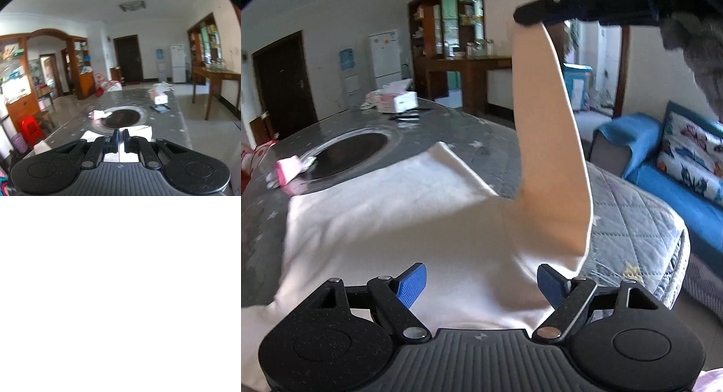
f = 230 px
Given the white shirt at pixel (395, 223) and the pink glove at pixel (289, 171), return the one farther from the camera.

the pink glove

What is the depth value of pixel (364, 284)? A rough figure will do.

18 centimeters

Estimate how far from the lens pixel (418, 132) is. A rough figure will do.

49 centimeters

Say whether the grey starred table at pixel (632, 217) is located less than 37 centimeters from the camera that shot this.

yes

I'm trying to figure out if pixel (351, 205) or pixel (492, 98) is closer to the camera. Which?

pixel (351, 205)

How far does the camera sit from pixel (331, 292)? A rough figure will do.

7 centimeters

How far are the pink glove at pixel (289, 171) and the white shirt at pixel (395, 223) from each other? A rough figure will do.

35 centimeters

